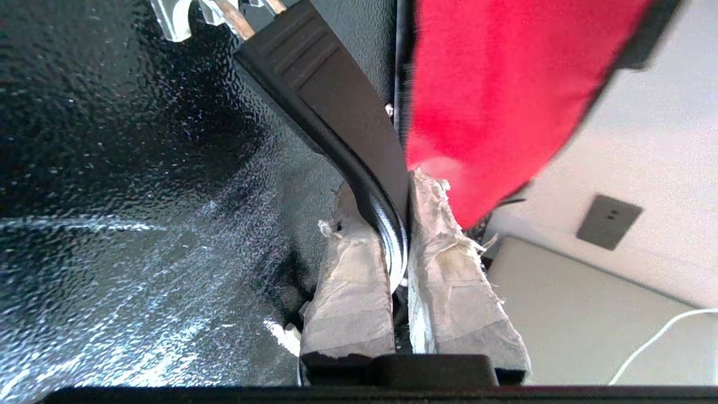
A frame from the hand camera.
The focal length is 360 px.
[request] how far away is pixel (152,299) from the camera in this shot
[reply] 13.3 centimetres
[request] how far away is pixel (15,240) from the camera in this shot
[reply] 9.0 centimetres
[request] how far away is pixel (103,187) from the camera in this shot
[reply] 10.3 centimetres
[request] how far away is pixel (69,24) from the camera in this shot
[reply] 8.3 centimetres
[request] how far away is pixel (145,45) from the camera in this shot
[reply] 9.8 centimetres
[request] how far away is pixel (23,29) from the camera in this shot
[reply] 7.7 centimetres
